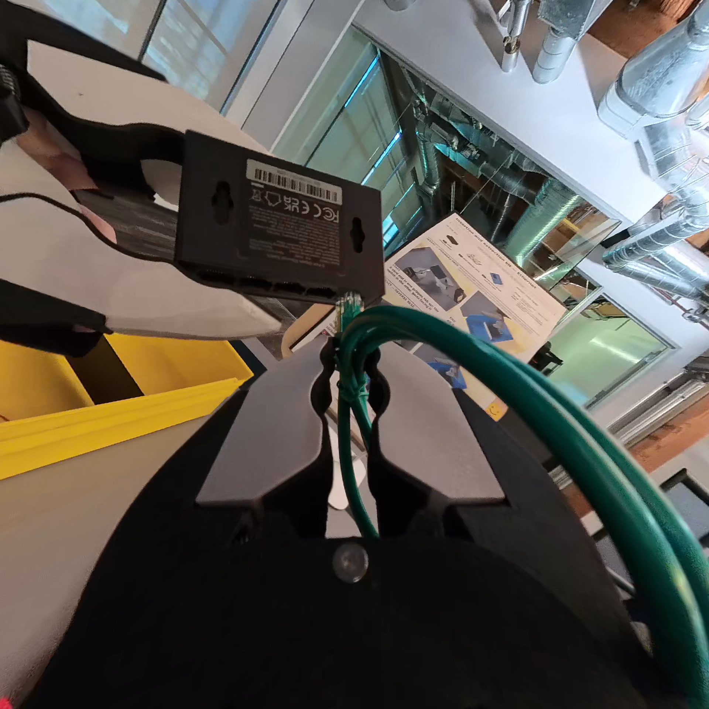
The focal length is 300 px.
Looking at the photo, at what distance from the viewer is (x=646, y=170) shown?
6.931 ft

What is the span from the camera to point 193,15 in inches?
85.77

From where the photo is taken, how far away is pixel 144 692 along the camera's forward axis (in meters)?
0.038

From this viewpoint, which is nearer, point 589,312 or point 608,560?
point 608,560

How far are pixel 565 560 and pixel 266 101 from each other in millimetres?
3802

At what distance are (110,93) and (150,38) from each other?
10.546 feet

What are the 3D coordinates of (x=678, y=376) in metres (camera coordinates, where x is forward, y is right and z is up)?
(3.609, 3.932, -0.267)

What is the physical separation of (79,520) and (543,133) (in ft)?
10.579

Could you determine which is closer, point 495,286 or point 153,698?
point 153,698

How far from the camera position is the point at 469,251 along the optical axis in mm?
554

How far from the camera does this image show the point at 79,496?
0.288 meters

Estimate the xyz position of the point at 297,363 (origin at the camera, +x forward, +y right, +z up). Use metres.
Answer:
(0.107, -0.021, -0.003)

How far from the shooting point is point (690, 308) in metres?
3.085

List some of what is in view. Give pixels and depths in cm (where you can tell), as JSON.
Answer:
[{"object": "black box-shaped plastic switch", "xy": [280, 226], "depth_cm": 11.8}, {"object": "green ethernet cord", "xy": [497, 388]}]

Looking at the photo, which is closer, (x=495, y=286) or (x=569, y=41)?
(x=495, y=286)

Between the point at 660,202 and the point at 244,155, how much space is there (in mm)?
3726

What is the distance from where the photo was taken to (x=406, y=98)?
4.160 metres

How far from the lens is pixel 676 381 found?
361.5 centimetres
